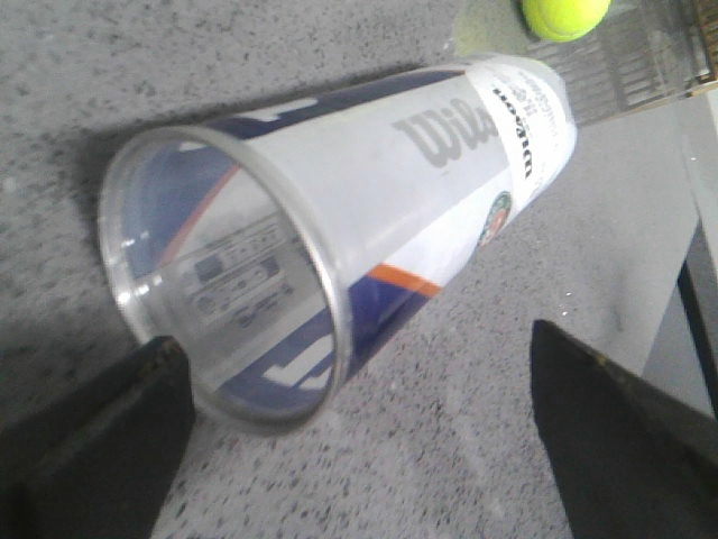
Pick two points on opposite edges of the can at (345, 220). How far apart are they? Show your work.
True size ≈ 6.8 cm
Endpoints: (317, 97), (375, 351)
Size in pixels = √((375 - 317)² + (351 - 97)²) = 261 px
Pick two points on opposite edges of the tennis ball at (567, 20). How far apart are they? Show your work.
True size ≈ 5.8 cm
Endpoints: (526, 20), (600, 20)
Size in pixels = 600 - 526 = 74 px
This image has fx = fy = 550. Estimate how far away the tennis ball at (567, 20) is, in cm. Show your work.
Depth = focal length × true size / size in pixels = 550 × 5.8 / 74 = 43.1 cm
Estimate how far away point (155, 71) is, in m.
0.171
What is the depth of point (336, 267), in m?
0.111
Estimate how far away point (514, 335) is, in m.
0.321
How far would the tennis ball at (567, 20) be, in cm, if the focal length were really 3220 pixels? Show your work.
Depth = focal length × true size / size in pixels = 3220 × 5.8 / 74 = 252.4 cm
